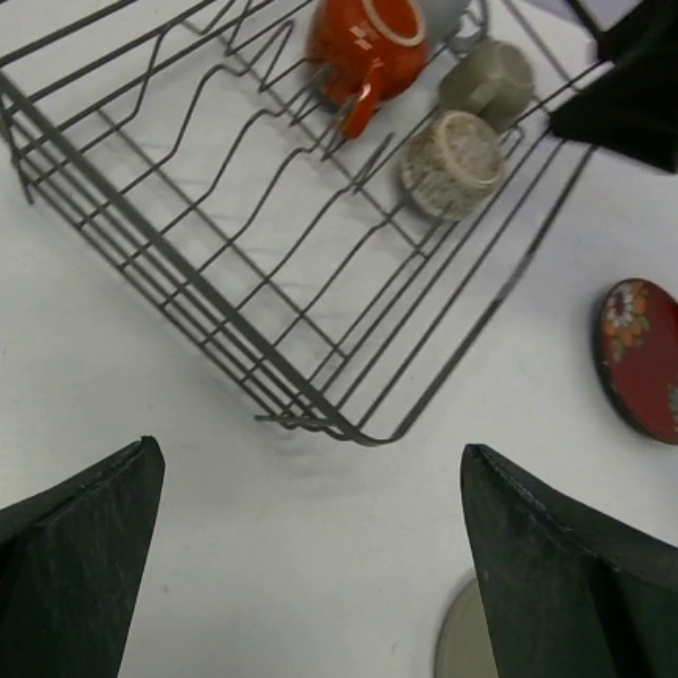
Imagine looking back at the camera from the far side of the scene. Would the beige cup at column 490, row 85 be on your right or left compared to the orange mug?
Left.
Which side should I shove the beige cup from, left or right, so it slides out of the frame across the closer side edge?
Left.
